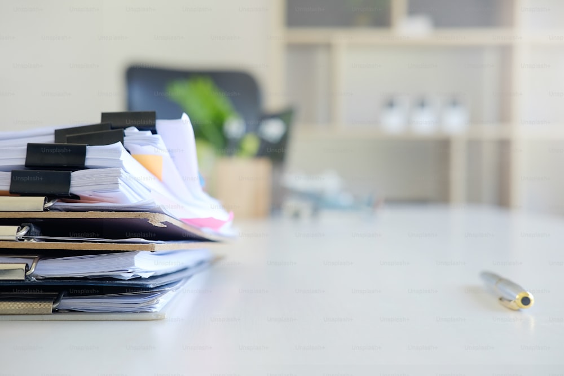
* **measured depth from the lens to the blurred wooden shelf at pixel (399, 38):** 9.8 ft.
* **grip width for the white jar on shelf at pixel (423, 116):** 0.3 ft.
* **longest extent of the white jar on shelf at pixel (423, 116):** 0.5 ft.
